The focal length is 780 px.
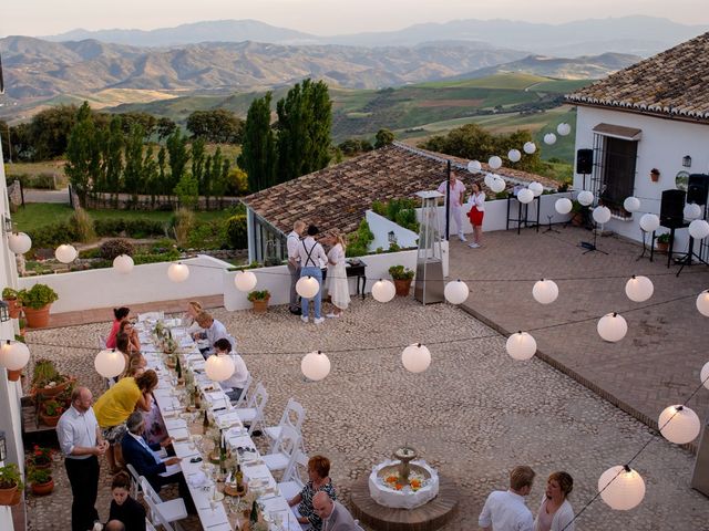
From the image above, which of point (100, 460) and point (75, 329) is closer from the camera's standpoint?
point (100, 460)

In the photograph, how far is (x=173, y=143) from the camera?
37312 millimetres

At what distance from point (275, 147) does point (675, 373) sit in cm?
2523

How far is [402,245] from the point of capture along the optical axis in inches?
663

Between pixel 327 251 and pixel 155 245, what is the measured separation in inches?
627

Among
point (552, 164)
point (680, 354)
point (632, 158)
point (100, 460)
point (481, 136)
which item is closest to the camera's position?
point (100, 460)

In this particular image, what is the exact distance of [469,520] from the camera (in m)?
8.23

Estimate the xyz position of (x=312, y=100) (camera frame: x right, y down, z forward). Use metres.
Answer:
(-1.78, -7.11, 33.28)

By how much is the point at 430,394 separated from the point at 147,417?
425 centimetres

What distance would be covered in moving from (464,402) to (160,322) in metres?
4.75

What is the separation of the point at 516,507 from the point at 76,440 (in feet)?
14.4

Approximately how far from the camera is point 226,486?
7488mm

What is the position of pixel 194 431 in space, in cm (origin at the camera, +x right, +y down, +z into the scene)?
(-181, 188, 875)

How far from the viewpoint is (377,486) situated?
823cm

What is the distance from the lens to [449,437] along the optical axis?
10.1 m

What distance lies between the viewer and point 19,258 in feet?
56.7

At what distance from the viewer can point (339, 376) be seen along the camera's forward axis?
12.0 metres

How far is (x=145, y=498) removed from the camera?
7387mm

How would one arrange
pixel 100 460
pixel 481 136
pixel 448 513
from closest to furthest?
1. pixel 448 513
2. pixel 100 460
3. pixel 481 136

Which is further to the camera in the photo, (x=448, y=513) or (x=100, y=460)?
(x=100, y=460)

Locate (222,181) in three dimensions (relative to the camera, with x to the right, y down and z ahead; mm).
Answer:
(-6577, -4155, 38531)

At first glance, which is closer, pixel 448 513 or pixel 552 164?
pixel 448 513

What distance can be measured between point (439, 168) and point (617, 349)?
1055cm
